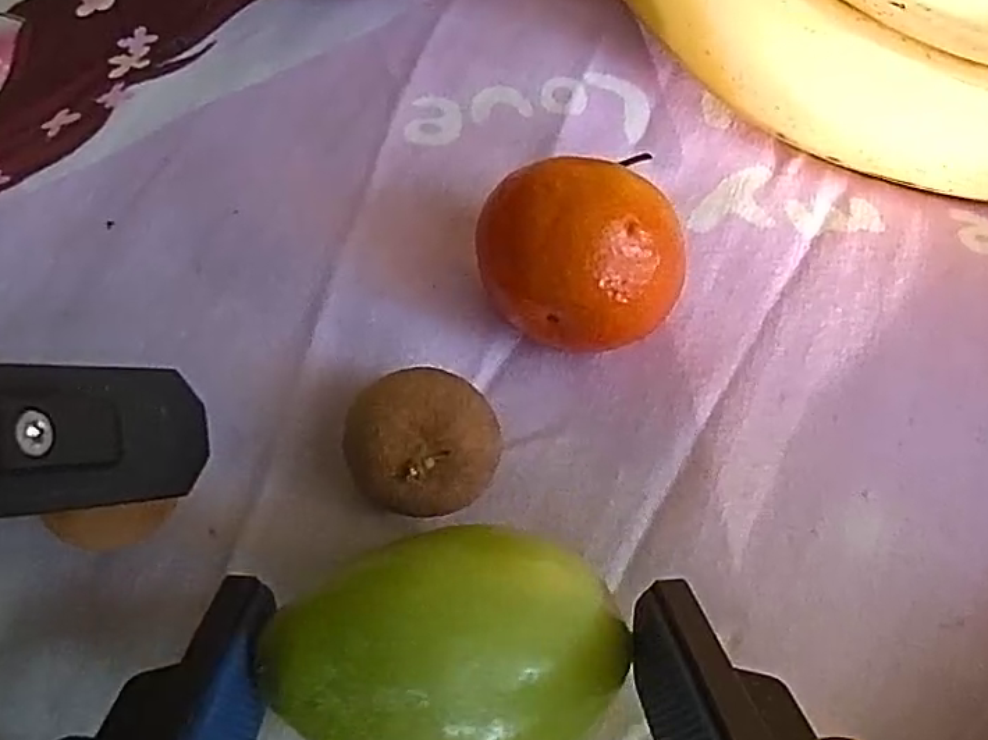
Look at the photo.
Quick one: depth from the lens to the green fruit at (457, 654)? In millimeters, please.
Roughly 96 mm from the viewpoint.
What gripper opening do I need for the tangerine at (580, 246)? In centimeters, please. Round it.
I'd say 4 cm.
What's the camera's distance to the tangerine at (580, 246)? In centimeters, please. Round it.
It's 14 cm away.
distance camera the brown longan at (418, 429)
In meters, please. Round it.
Somewhere near 0.14 m.
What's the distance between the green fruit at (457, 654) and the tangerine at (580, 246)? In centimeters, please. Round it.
Just about 7 cm.
